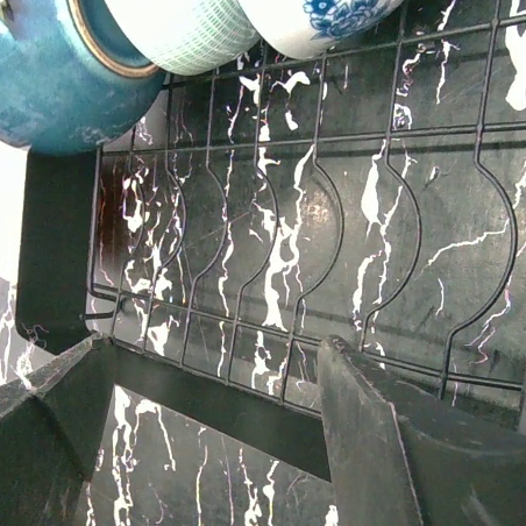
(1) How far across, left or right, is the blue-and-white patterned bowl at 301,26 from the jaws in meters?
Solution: right by 0.030
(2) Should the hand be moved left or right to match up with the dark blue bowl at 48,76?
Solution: left
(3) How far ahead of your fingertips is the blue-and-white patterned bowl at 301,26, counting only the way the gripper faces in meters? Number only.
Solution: 0.095
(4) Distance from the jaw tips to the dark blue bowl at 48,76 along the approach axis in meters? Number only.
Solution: 0.126
